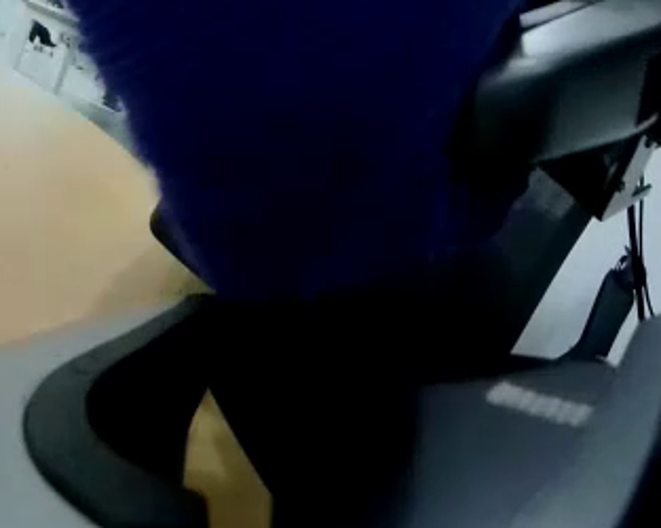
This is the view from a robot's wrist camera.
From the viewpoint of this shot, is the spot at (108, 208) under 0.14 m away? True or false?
False
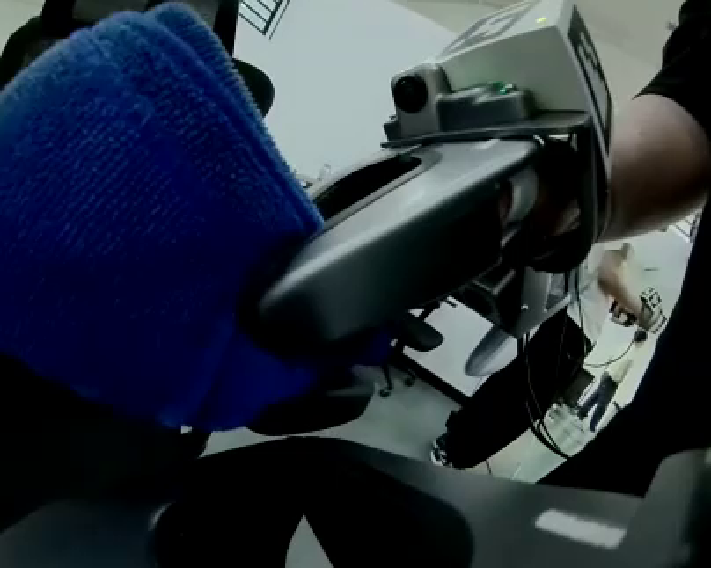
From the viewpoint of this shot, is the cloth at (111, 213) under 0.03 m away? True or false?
False
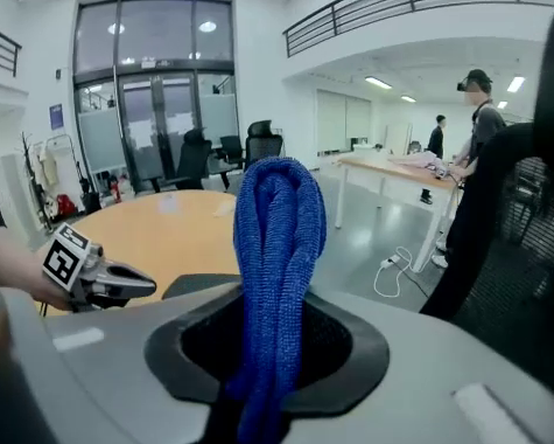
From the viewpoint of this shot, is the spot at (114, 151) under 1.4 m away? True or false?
False
